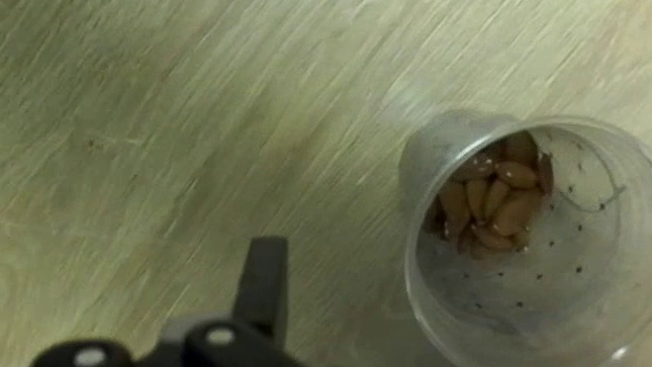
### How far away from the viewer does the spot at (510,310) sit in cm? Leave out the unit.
33.9

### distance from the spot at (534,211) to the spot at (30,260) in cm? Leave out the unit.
24.0

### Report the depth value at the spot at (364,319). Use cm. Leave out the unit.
38.2

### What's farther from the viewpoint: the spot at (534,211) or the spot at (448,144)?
spot at (534,211)

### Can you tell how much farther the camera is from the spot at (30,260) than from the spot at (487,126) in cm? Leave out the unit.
6.5

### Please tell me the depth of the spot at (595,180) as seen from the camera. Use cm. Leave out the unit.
33.5

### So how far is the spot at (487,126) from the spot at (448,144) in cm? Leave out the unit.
1.7

